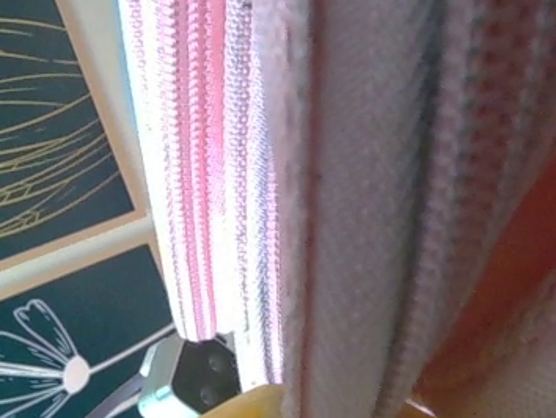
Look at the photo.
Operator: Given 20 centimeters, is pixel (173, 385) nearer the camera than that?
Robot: No.
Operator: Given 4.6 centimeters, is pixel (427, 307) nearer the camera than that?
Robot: No.
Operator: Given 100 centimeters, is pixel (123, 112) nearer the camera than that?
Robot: Yes.
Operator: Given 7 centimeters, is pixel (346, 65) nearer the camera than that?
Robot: Yes.
